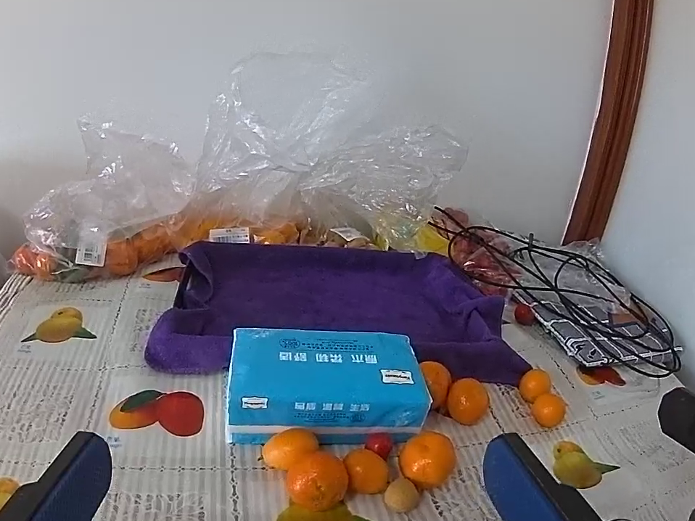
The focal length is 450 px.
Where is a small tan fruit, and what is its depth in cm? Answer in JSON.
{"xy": [402, 493], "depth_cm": 29.5}
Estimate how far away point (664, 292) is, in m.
0.56
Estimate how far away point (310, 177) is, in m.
0.54
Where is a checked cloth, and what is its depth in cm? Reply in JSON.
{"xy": [597, 306], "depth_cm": 55.8}
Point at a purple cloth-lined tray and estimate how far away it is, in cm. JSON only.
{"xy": [336, 295], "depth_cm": 54.3}
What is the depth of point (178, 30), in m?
0.51
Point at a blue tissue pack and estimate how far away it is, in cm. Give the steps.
Location: (326, 386)
Edges: (225, 386), (427, 386)
Size in pixels = 427 - 225 = 202 px
True size ≈ 15.6 cm
Distance from the camera = focal length × true size / size in pixels = 450 × 15.6 / 202 = 34.8 cm
